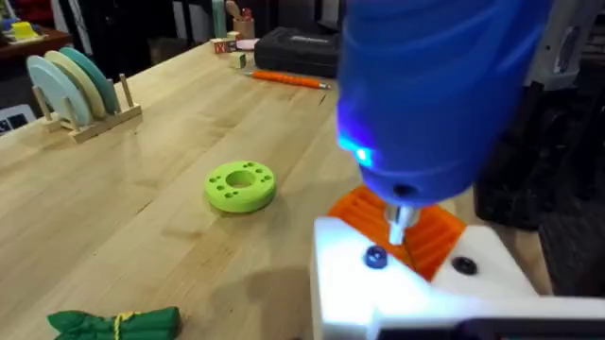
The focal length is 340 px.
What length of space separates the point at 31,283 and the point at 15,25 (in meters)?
1.431

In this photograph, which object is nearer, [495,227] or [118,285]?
[118,285]

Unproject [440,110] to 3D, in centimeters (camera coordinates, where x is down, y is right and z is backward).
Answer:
(-1.5, 3.2, -7.9)

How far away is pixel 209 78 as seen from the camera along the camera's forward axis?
76.1cm

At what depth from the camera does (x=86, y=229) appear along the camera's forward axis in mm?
385

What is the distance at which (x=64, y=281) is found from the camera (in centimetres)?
33.0

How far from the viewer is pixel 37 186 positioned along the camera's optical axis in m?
0.442

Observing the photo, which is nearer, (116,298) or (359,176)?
(116,298)

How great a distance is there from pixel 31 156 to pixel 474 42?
1.967 feet

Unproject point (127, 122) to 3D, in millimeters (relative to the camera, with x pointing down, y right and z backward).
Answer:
(-87, -294, -587)

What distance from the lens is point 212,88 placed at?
0.722 meters

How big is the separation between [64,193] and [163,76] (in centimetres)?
40.7

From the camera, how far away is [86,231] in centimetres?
38.3

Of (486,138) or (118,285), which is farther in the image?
(118,285)

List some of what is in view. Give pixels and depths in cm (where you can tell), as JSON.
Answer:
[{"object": "barrel", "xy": [359, 153]}, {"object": "vegetable", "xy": [110, 324], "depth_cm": 27.8}, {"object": "white holder", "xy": [406, 284]}]

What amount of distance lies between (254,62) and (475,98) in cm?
83.5

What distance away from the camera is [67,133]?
0.551 m

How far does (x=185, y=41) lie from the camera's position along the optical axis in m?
2.369
